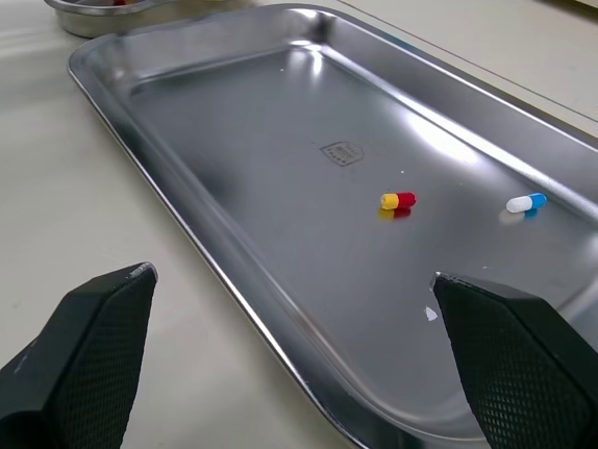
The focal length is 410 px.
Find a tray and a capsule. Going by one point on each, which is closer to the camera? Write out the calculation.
Tray: at (270, 120), depth ≈ 25.2 cm
Capsule: at (522, 203), depth ≈ 20.4 cm
Depths: 20.4 < 25.2
Closer: capsule
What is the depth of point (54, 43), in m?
0.309
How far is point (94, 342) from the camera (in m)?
0.067
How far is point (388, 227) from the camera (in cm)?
19.6
